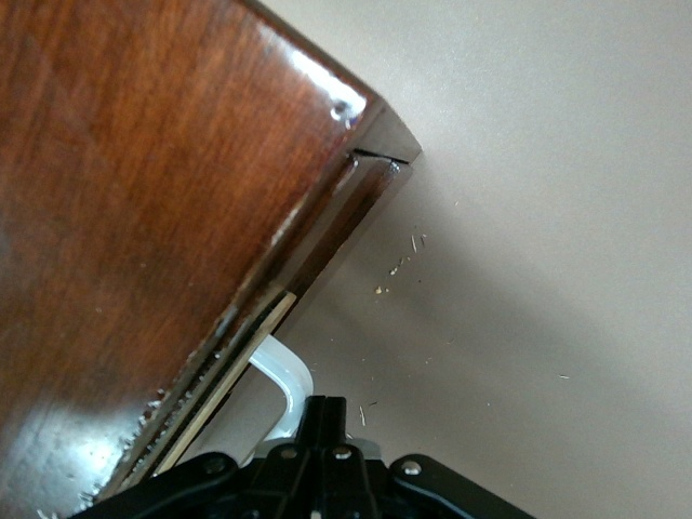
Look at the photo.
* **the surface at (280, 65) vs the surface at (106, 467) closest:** the surface at (280, 65)
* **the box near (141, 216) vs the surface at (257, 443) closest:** the box near (141, 216)
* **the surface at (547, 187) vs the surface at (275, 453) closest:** the surface at (275, 453)
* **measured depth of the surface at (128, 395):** 10.3 centimetres
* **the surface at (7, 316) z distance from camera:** 10.5 centimetres
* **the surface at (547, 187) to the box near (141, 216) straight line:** 24.9 centimetres
